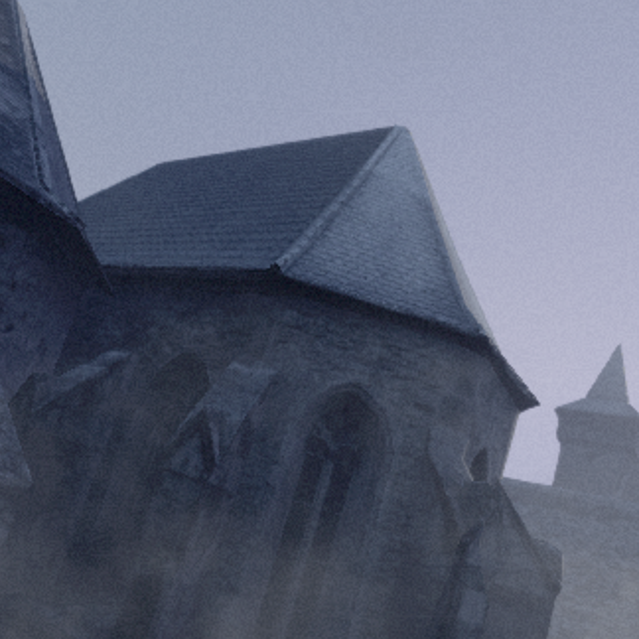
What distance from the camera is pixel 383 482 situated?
313 inches

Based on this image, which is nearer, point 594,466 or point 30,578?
point 30,578

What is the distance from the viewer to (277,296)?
8613mm

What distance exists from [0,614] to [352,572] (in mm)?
4626

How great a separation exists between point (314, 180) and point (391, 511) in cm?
611

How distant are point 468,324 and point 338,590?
390 centimetres

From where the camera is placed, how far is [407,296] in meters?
8.94

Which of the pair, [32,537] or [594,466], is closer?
[32,537]

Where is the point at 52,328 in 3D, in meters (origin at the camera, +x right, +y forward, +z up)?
(-4.27, 9.57, -0.16)

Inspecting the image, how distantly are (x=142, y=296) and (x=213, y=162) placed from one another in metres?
5.87

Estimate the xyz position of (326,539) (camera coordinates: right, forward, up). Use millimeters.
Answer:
(59, 8076, -2894)

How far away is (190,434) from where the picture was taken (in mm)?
6536

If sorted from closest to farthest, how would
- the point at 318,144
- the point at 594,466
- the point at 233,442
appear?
the point at 233,442, the point at 318,144, the point at 594,466

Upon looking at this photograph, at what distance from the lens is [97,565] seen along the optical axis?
8.25 metres

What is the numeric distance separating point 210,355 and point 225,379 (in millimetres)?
1034

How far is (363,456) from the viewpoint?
8.34 meters

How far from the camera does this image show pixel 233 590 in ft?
23.7

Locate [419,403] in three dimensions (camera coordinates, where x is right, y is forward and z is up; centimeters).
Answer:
(122, 827, -111)

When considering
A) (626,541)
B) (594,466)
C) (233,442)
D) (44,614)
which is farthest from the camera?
(594,466)

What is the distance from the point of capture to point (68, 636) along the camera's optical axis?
7266mm

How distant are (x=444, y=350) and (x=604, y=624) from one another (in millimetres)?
14712

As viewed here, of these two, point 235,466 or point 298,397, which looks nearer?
point 235,466

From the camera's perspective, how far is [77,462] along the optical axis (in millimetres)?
8536
